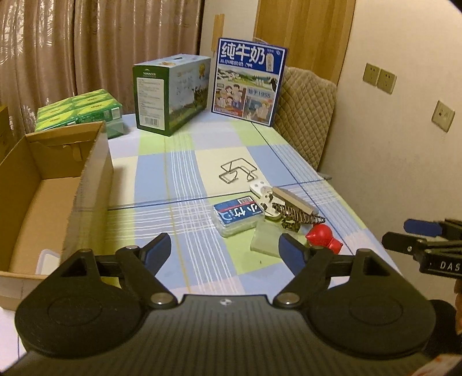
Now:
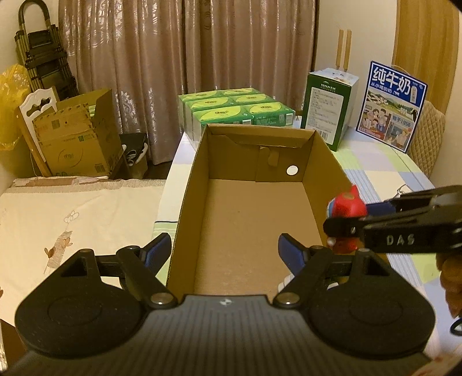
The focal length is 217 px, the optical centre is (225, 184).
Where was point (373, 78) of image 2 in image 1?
[222, 55]
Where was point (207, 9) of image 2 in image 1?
[94, 15]
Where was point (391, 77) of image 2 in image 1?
[242, 49]
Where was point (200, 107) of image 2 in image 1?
[43, 117]
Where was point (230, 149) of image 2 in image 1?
[45, 152]
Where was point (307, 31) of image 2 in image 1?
[192, 23]
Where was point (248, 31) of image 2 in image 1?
[131, 31]
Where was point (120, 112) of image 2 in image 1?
[24, 125]
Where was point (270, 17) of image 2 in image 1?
[154, 13]
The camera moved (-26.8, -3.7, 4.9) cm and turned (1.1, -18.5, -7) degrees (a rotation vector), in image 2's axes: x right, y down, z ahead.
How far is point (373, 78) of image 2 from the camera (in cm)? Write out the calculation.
Match in image 1: (222, 55)
Lens distortion: too large to triangulate
Depth ≈ 54.6 cm
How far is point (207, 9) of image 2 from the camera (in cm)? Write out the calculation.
Match in image 1: (94, 15)
Lens distortion: too large to triangulate
Depth ≈ 104.2 cm
